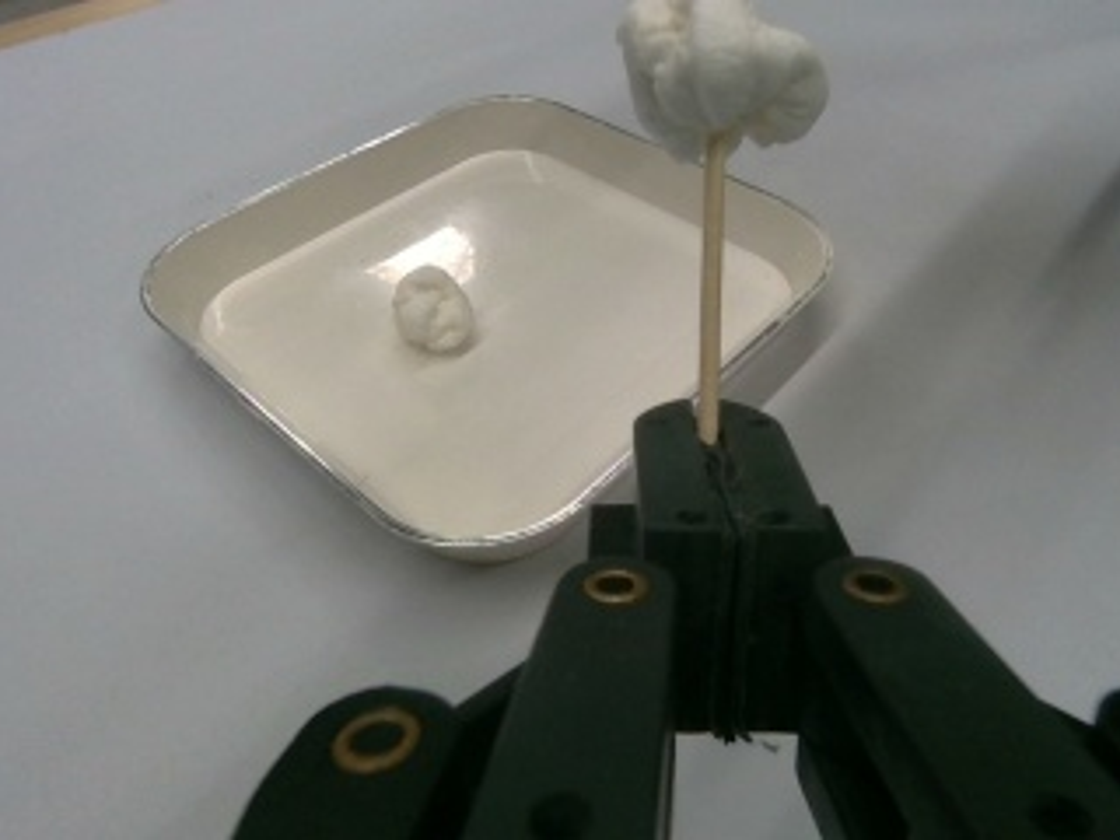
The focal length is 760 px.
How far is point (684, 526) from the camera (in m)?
0.080
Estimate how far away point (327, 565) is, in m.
0.166
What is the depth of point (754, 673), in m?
0.080
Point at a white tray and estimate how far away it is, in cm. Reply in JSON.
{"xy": [470, 442], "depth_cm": 18.8}
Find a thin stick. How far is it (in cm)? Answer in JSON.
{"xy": [719, 145], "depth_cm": 12.6}
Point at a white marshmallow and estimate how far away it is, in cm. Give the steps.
Pixel: (722, 71)
Edge pixels: (630, 87), (813, 52)
Size in the image = sqrt((813 - 630)^2 + (87 - 52)^2) = 186 px
True size ≈ 3.0 cm
Distance = focal length * true size / size in the image = 760 * 3.0 / 186 = 12.3 cm
